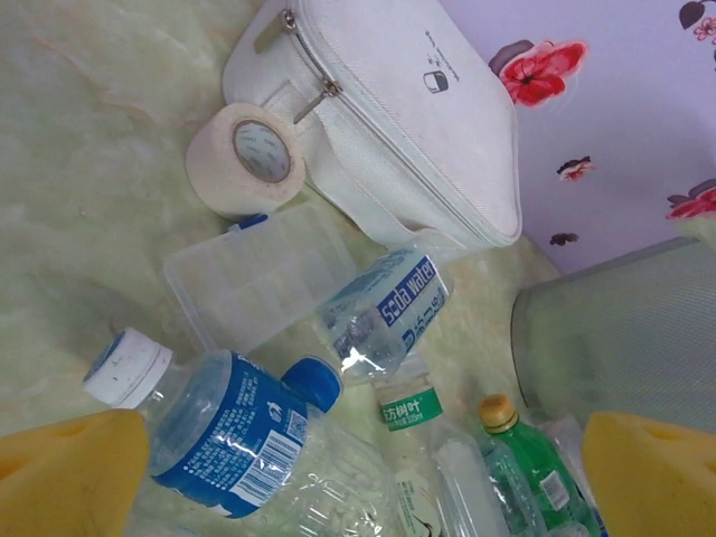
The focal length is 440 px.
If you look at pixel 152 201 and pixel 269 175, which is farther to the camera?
pixel 269 175

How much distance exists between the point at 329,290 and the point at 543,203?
0.441 metres

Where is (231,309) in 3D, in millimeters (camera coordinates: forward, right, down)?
(251, -73, 24)

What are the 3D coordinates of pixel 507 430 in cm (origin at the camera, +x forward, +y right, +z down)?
(37.5, 12.8, 13.9)

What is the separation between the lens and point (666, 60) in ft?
1.451

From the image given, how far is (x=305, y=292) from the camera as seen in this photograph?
29.1cm

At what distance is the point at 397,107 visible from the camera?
0.940 feet

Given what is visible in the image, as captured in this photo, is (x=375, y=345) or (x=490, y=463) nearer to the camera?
(x=375, y=345)

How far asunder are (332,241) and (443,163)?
9.6 cm

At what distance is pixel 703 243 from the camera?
1.337 ft

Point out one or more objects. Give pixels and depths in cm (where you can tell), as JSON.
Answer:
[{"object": "clear plastic case", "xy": [252, 274]}, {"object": "blue-labelled bottle", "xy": [213, 431], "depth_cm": 17.3}]

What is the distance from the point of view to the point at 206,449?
17.2 centimetres

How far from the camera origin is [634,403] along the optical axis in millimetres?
413

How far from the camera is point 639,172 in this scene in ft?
1.845

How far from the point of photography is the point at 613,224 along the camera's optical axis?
64.5 cm

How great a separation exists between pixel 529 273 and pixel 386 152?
0.392 meters

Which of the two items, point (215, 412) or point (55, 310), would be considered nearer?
point (215, 412)

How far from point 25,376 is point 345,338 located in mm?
154
